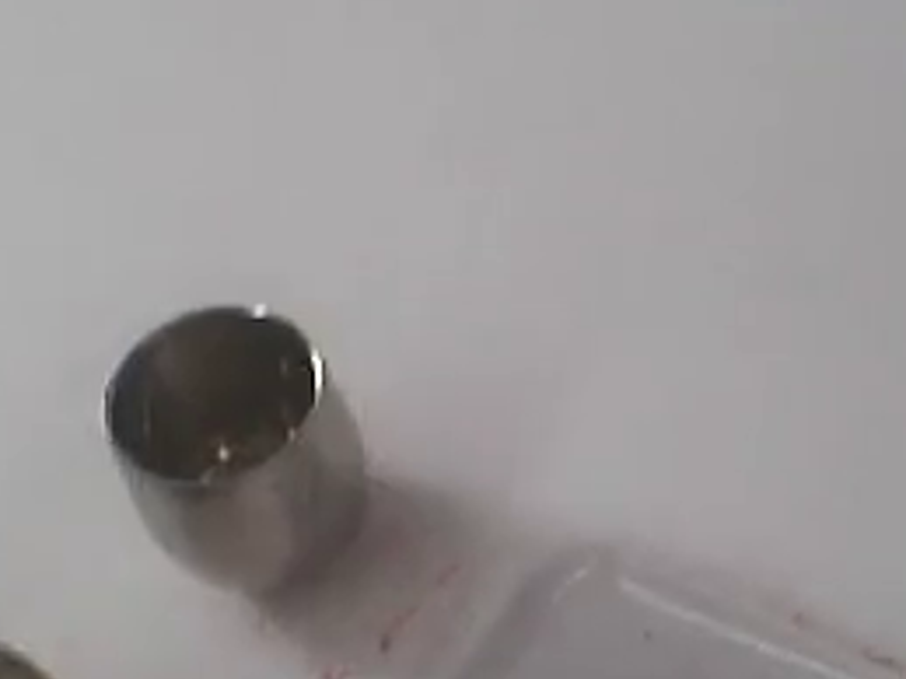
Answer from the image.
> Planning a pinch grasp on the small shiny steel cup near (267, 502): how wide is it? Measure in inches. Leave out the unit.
2.8
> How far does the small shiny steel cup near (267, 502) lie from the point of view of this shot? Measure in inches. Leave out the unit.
20.6
